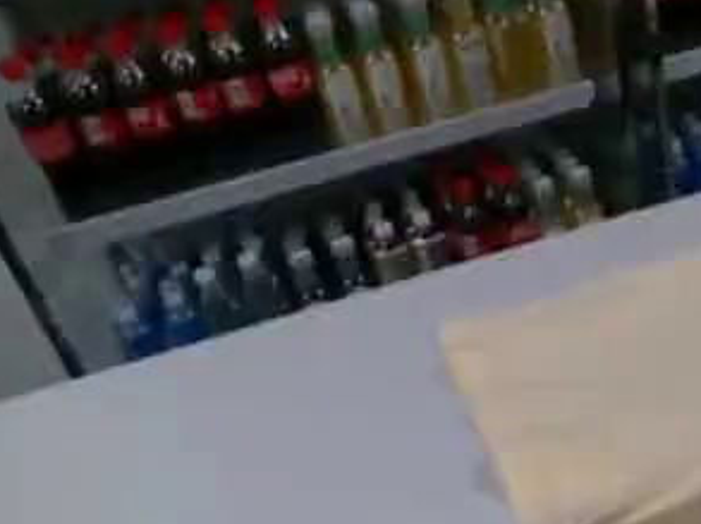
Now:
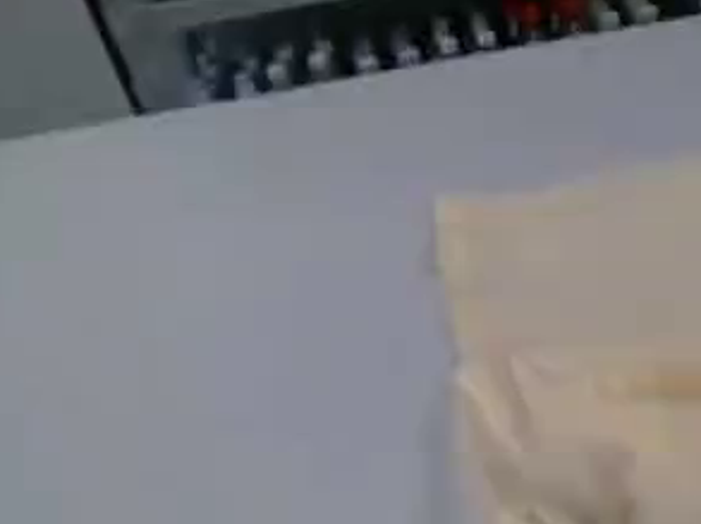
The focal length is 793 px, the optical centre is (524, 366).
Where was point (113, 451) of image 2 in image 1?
out of view
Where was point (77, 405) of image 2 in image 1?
out of view
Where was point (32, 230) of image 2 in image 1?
out of view
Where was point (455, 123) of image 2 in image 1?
[410, 368]
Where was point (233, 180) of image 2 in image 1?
[146, 477]
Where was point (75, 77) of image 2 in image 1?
out of view
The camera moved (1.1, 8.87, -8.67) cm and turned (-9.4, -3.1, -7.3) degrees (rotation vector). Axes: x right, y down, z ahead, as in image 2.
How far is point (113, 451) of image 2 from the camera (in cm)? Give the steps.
Match in image 1: out of view, so can't triangulate
Depth ~ 33.5 cm
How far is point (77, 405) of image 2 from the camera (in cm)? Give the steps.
Match in image 1: out of view, so can't triangulate
Depth ~ 36.2 cm
